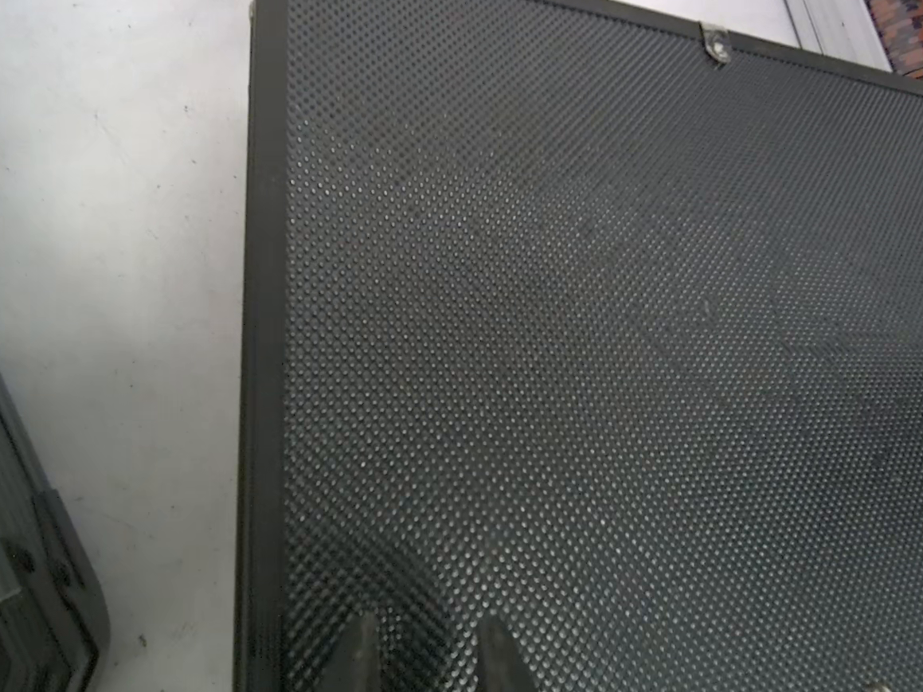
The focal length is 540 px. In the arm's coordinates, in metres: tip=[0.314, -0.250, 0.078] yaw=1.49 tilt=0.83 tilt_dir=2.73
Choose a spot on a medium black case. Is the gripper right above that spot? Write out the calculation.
Medium black case: at (657, 356)
Where the gripper would land: (393, 637)
Offset right in the picture ≈ 0.070 m
Offset up in the picture ≈ 0.056 m
Picture right, in the arm's axes = (cos(yaw), sin(yaw)) = (cos(1.49), sin(1.49)) = (0.081, 0.997)
Picture up, in the arm's axes = (-sin(yaw), cos(yaw)) = (-0.997, 0.081)
Move = offset right · picture right + offset up · picture up = 0.070 · (0.081, 0.997) + 0.056 · (-0.997, 0.081) = (-0.050, 0.074) m
Target = tip + move = (0.314, -0.250) + (-0.050, 0.074) = (0.264, -0.176) m
Distance to move = √((-0.050)² + 0.074²) = 0.089 m
Lined up (within 0.02 m)? 0.089 ≥ 0.02, so no
